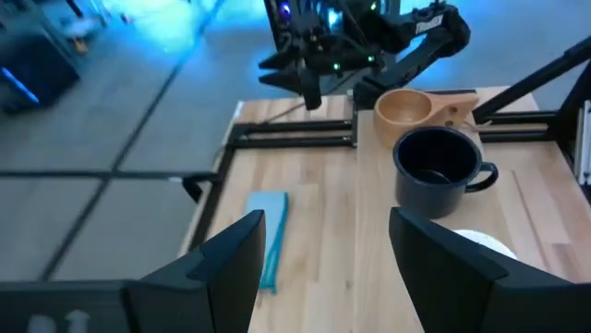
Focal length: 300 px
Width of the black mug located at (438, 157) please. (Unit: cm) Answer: 11.3 cm.
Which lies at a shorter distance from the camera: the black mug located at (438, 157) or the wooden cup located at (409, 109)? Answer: The black mug.
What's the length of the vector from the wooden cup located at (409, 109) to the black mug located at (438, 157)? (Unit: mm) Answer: 119 mm.
